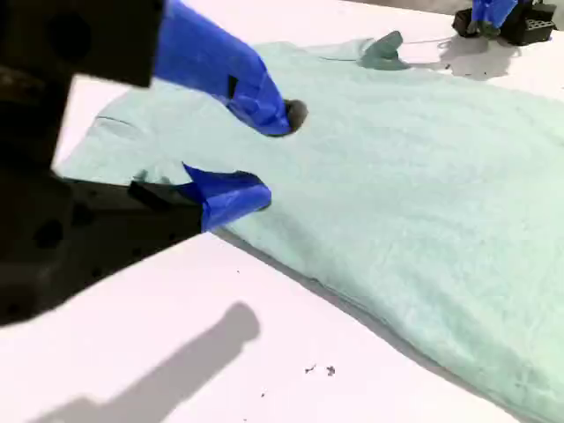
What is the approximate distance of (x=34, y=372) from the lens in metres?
0.13

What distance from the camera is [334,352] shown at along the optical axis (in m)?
0.14

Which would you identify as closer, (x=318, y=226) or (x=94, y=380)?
(x=94, y=380)

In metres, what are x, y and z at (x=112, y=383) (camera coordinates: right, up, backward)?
(-0.062, -0.065, -0.128)

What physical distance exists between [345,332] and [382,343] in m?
0.01

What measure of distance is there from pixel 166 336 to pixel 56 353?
0.04 metres

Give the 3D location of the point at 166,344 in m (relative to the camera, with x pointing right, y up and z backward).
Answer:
(-0.049, -0.056, -0.139)

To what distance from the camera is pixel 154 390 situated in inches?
4.98

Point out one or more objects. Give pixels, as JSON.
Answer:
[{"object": "tshirt", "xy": [423, 195]}]

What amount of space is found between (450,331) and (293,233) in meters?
0.08

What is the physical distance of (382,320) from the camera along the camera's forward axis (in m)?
0.15

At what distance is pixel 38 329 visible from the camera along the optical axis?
14.2 centimetres

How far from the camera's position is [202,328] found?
14.3 cm

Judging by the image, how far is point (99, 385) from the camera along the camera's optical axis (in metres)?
0.13

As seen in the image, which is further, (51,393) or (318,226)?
(318,226)

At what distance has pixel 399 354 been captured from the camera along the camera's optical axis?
0.14 meters

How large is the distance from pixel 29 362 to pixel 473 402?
0.489 feet
